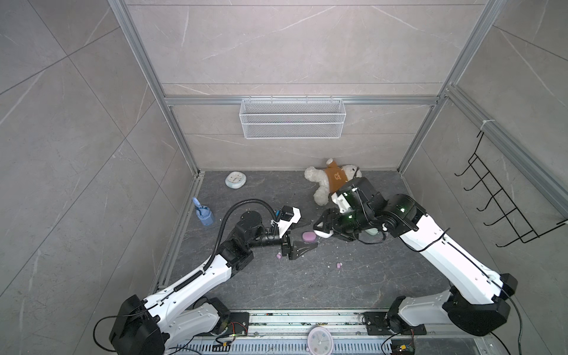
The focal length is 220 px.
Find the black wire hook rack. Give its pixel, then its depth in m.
(526, 234), 0.590 m
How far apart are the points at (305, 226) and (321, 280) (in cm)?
30.7
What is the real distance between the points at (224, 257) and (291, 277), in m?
0.400
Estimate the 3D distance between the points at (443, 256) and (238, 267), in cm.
45.4
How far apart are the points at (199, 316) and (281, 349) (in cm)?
31.1
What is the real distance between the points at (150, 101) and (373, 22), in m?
0.888
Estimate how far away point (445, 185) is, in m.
0.947
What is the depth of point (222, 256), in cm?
54.7
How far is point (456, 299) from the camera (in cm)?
45.9
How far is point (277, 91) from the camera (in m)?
0.921
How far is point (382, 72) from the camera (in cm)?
86.6
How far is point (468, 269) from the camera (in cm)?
40.0
